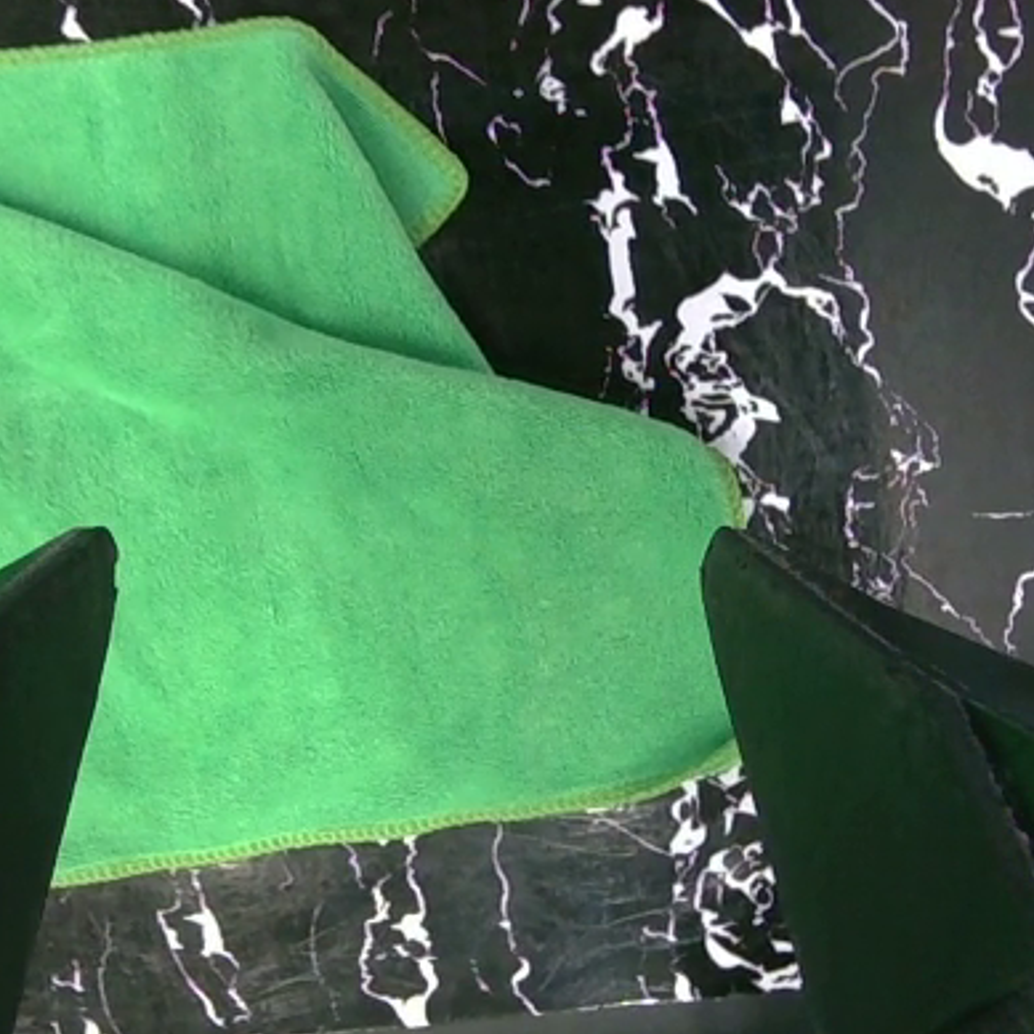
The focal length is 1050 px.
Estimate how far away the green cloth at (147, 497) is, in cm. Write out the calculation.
Real size ≈ 25.0 cm
Opposite edges: (147, 38), (147, 867)
Apparent size = 867 − 38 = 829 px
Depth = focal length × real size ÷ apparent size = 1050 × 25.0 ÷ 829 = 31.7 cm
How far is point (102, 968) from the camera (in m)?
0.33
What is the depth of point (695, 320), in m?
0.29
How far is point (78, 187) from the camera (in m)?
0.30
